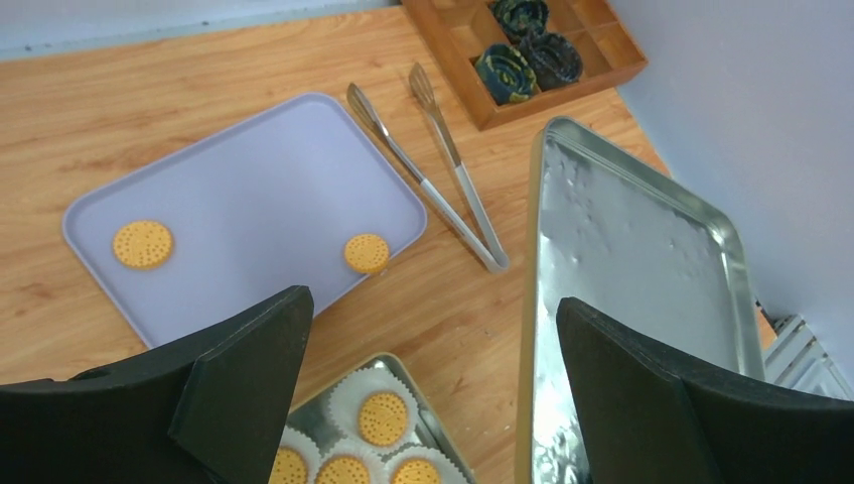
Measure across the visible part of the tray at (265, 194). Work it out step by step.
True span ≈ 31.1 cm
Edges: (109, 297), (390, 166)
Apparent span = √((390 - 109)² + (297 - 166)²) = 310 px
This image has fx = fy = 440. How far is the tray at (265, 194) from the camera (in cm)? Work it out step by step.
Distance = focal length × true span / apparent span = 440 × 31.1 / 310 = 44.1 cm
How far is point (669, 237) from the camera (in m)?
0.261
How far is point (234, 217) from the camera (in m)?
0.447
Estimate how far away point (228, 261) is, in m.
0.431
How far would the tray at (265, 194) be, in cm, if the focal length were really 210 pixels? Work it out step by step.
Distance = focal length × true span / apparent span = 210 × 31.1 / 310 = 21.1 cm
